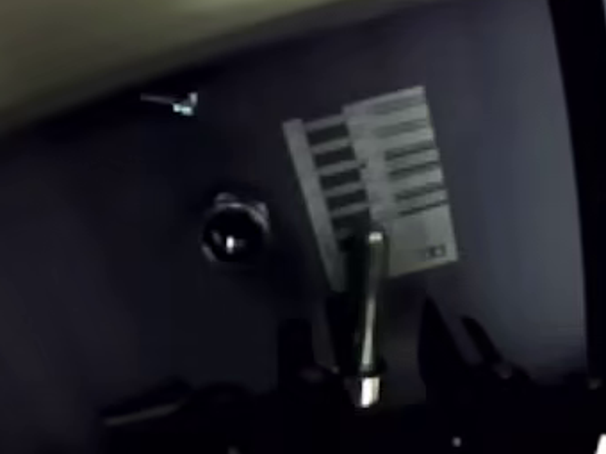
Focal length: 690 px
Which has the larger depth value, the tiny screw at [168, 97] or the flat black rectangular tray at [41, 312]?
the flat black rectangular tray
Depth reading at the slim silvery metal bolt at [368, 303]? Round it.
The camera is 18 cm from the slim silvery metal bolt at [368, 303].
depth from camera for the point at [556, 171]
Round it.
That's 17 cm.
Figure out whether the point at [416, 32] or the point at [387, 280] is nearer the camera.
The point at [416, 32], I think.
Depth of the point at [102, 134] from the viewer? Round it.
The camera is 16 cm from the point at [102, 134].
